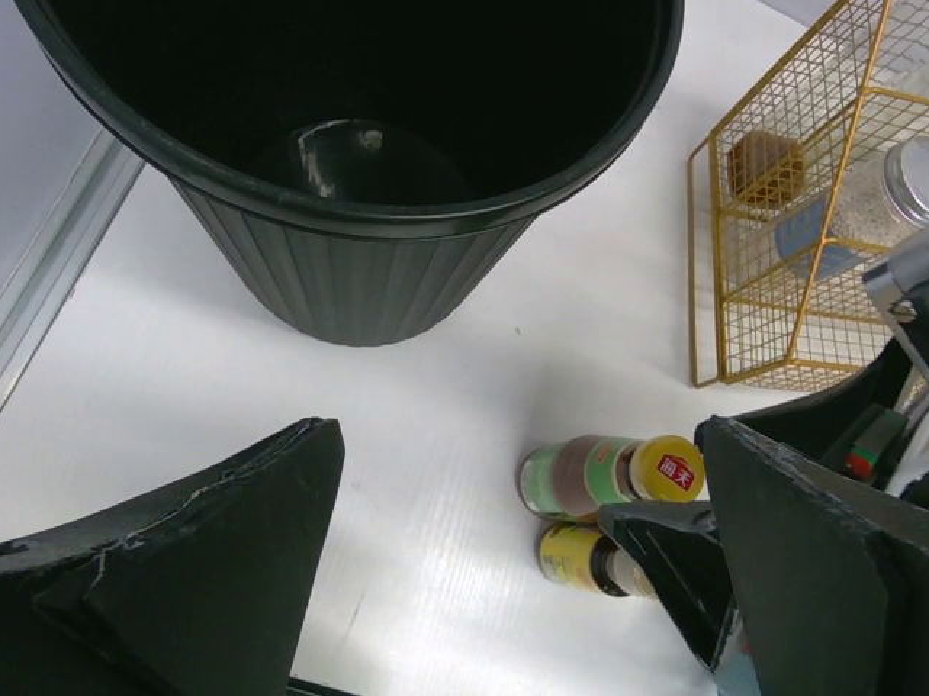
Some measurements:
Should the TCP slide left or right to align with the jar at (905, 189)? right
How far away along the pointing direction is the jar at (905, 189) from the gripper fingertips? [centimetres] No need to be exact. 24 centimetres
